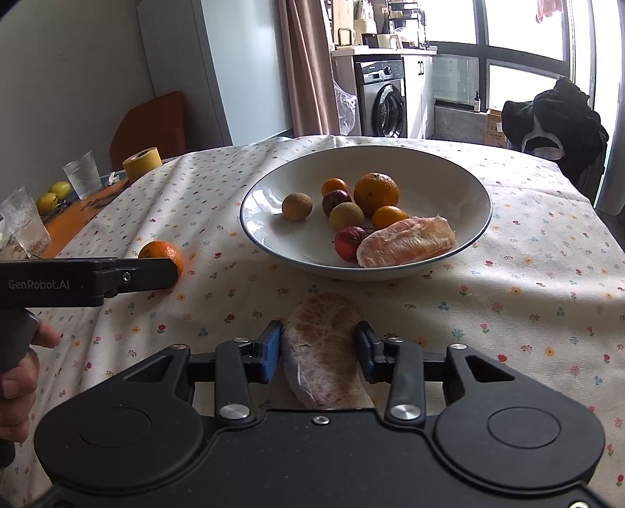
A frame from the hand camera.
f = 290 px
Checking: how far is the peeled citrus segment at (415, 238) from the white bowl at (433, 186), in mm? 99 mm
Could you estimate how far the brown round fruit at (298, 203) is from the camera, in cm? 25.4 cm
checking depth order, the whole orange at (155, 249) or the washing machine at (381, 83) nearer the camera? The whole orange
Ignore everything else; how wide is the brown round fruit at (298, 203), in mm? 27 mm
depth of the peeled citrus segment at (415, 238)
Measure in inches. 7.6 in
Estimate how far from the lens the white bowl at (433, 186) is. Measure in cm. 26.1 cm
